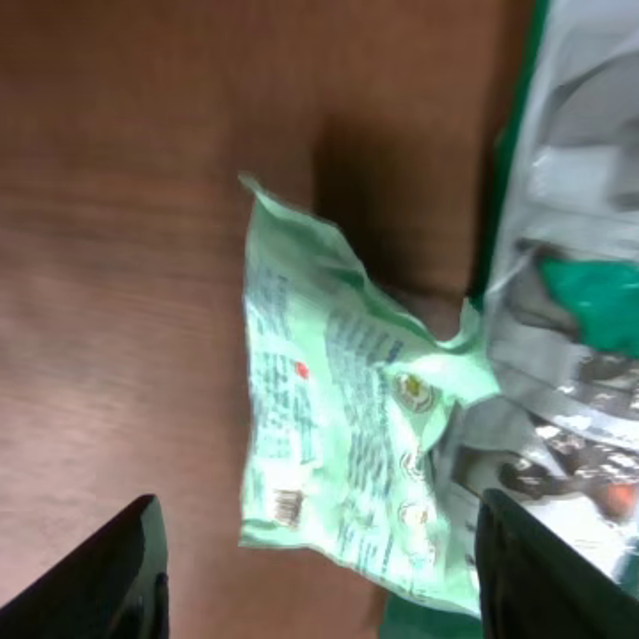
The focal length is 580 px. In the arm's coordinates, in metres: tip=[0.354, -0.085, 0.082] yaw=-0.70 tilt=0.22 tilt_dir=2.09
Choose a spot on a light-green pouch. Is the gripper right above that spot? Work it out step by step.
Light-green pouch: pixel (361, 382)
Spot straight below the gripper: (368, 379)
Gap right in the image: about -0.002 m
Gap up in the image: about -0.002 m
Image right, in the arm's axes = (cos(yaw), sin(yaw)) = (cos(-0.70), sin(-0.70)) = (0.765, -0.644)
Image up, in the arm's axes = (-sin(yaw), cos(yaw)) = (0.644, 0.765)
Move = gap right * image right + gap up * image up = -0.002 * (0.765, -0.644) + (-0.002) * (0.644, 0.765) = (-0.003, 0.000) m
New position = tip + move = (0.354, -0.085) + (-0.003, 0.000) = (0.351, -0.085) m
Length of the move = sqrt((-0.003)^2 + 0.000^2) = 0.003 m
Lined up (within 0.02 m)? 0.003 < 0.02, so yes
